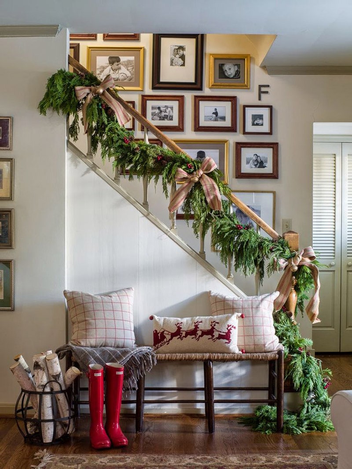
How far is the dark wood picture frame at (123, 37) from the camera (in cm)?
442.6
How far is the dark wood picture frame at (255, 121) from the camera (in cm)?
441.0
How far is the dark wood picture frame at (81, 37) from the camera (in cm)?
444.9
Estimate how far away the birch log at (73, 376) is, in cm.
293.9
